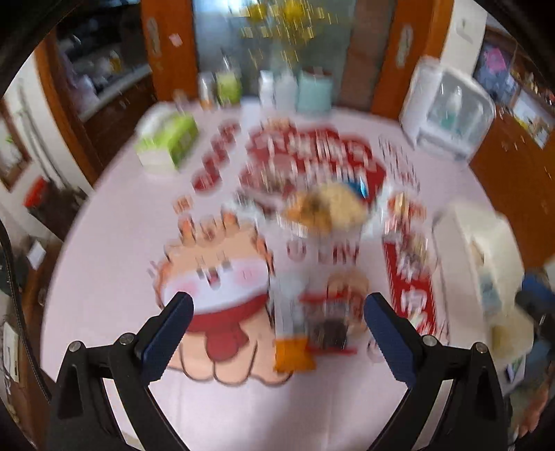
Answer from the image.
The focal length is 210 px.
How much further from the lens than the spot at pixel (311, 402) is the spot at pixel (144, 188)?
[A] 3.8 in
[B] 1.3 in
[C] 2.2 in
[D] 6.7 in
D
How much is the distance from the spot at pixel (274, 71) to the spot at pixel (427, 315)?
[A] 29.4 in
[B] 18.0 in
A
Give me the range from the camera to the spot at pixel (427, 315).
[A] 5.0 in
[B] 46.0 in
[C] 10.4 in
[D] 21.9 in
C
